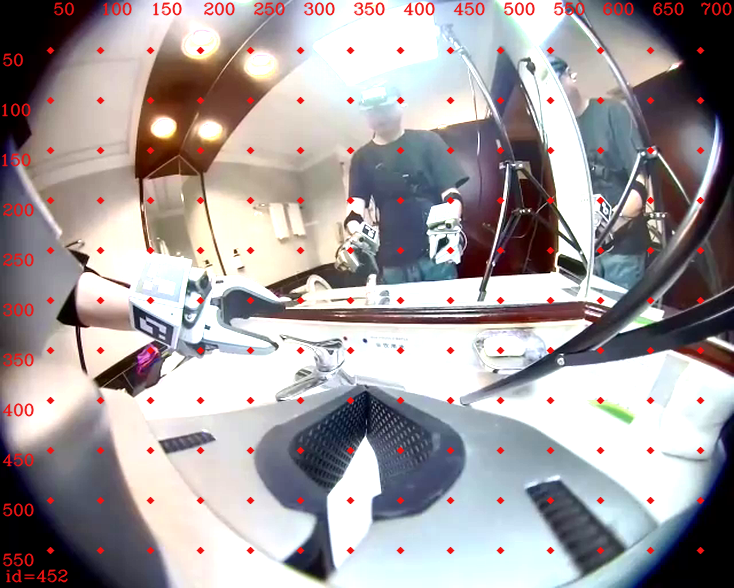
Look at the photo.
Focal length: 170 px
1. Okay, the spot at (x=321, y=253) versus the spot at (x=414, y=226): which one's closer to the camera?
The spot at (x=414, y=226).
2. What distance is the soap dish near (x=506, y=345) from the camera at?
204 mm.
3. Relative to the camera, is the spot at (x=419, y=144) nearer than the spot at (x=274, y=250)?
Yes.
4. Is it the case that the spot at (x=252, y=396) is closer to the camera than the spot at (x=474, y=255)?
Yes.
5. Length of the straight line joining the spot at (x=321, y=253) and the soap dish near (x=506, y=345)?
2117 mm.
